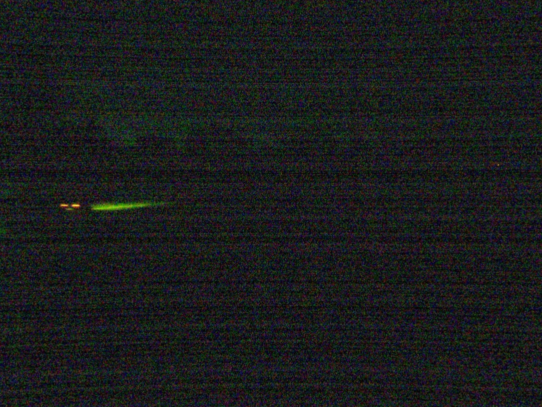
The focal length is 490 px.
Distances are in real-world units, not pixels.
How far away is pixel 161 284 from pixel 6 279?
423 cm

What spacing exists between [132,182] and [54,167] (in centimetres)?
1358

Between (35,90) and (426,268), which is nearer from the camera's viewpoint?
(426,268)

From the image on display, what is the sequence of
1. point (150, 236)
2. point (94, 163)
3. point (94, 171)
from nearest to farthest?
point (150, 236), point (94, 171), point (94, 163)

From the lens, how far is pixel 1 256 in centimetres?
1416

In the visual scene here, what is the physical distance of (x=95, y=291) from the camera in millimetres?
8973

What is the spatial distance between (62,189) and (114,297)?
61.2 metres

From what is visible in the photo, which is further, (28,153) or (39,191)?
(28,153)

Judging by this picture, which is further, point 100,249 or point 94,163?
point 94,163

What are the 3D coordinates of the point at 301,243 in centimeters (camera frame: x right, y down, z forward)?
(103, 129, 1642)

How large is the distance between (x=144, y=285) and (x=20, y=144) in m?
68.7

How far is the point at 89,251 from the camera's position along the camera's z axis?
639 inches

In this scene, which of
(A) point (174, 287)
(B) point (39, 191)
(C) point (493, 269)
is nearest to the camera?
(A) point (174, 287)

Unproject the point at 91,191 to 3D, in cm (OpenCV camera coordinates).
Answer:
(-2519, -158, 7019)

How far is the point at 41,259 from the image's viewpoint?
1376 cm

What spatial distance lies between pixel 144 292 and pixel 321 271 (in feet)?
12.5

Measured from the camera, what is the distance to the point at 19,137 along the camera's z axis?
229 ft

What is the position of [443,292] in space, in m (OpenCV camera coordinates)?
(2.72, 1.35, 7.62)

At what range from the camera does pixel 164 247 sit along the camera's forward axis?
56.2ft

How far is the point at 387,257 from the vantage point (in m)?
13.6

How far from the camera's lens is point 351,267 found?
11.4 metres

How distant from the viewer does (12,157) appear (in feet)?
218

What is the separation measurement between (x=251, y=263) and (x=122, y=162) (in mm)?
72936
